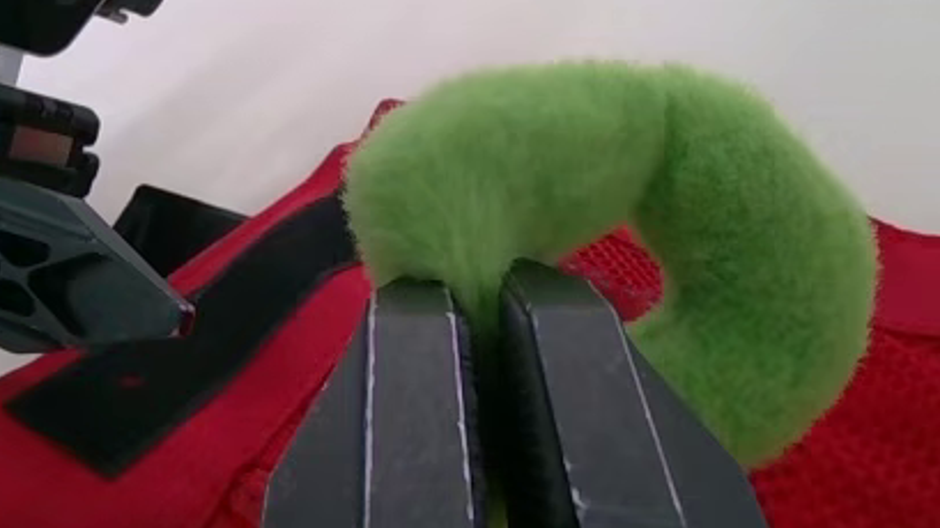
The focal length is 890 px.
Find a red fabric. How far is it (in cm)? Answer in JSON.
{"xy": [934, 513], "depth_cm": 14.4}
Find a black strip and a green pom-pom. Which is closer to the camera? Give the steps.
Black strip: at (122, 398), depth ≈ 16.6 cm
Green pom-pom: at (511, 164), depth ≈ 9.7 cm
Comparison: 9.7 < 16.6
Closer to the camera: green pom-pom
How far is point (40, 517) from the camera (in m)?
0.150
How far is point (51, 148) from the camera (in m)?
0.224
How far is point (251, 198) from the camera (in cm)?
29.4
